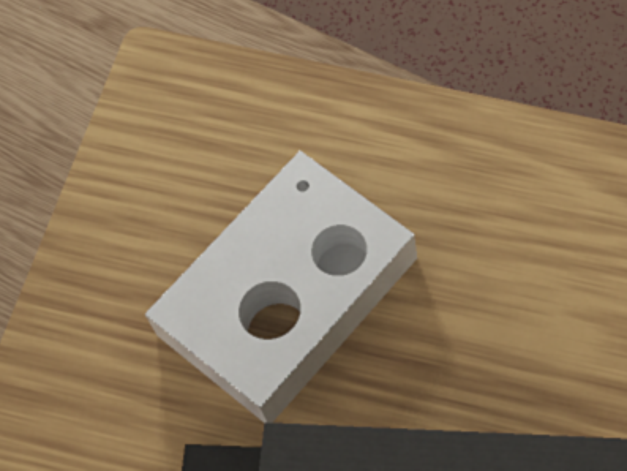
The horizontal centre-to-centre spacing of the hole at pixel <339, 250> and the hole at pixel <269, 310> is 0.06 m.
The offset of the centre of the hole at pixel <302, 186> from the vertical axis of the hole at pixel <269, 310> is 0.09 m.
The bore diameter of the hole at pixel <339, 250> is 0.04 m.
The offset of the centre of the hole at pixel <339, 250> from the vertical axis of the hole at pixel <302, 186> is 0.05 m.
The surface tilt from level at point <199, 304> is 0 deg.
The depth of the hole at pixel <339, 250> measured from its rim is 0.03 m.
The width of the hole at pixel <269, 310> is 0.04 m.
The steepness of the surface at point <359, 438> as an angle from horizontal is 0 deg.
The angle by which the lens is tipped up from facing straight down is 25 deg.
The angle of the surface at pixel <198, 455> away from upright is 90 deg.
